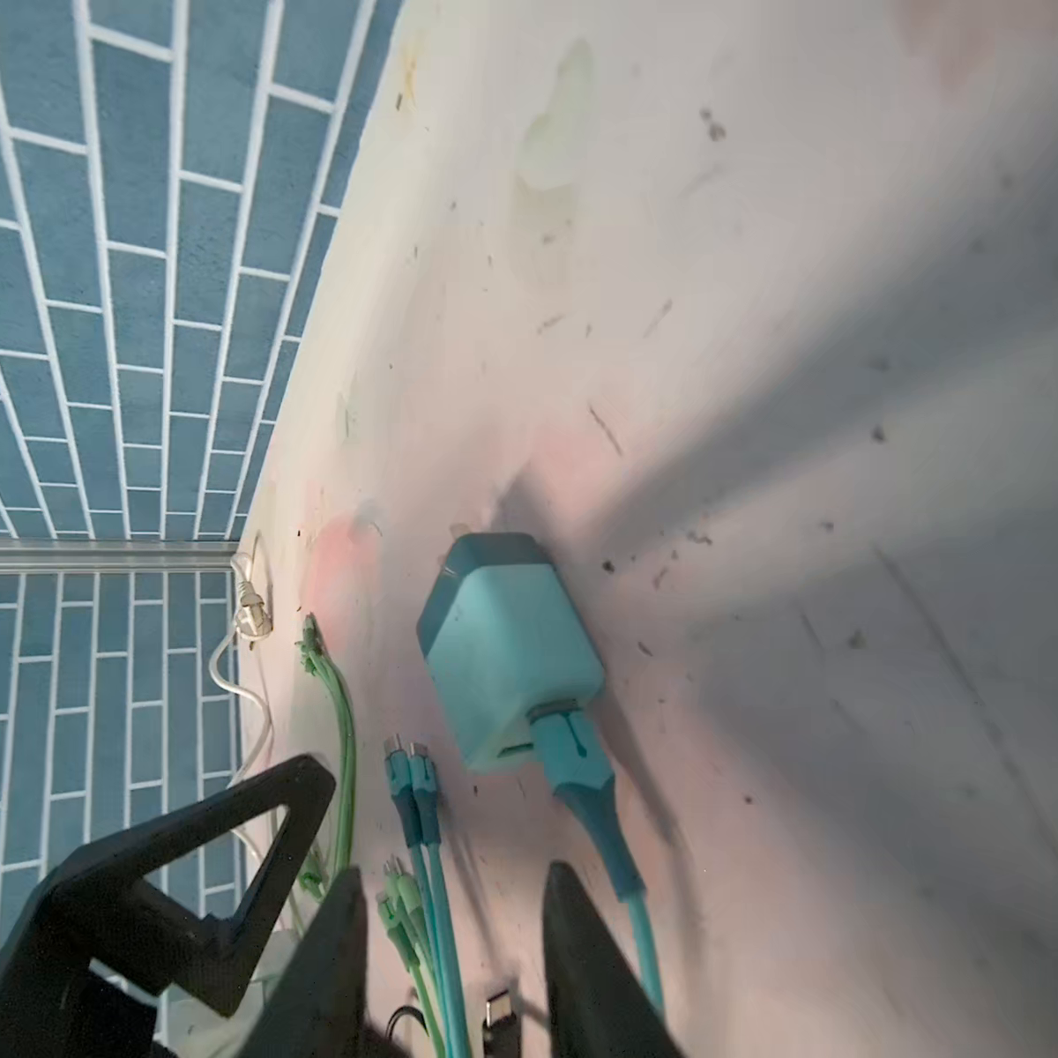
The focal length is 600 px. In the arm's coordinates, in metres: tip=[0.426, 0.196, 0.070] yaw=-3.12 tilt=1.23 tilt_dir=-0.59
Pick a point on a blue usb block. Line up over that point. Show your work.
Blue usb block: at (504, 641)
Going straight down, the gripper lands at: (699, 840)
Gap right in the picture ≈ -0.031 m
Gap up in the picture ≈ 0.036 m
Picture right, in the arm's axes = (cos(yaw), sin(yaw)) = (cos(-3.12), sin(-3.12)) = (-1.000, -0.022)
Picture up, in the arm's axes = (-sin(yaw), cos(yaw)) = (0.022, -1.000)
Move = gap right × picture right + gap up × picture up = -0.031 × (-1.000, -0.022) + 0.036 × (0.022, -1.000) = (0.032, -0.035) m
Goal = tip + move = (0.426, 0.196) + (0.032, -0.035) = (0.458, 0.161) m
Distance to move = √(0.032² + (-0.035)²) = 0.047 m
Lined up before moving (within 0.02 m)? 0.047 ≥ 0.02, so no
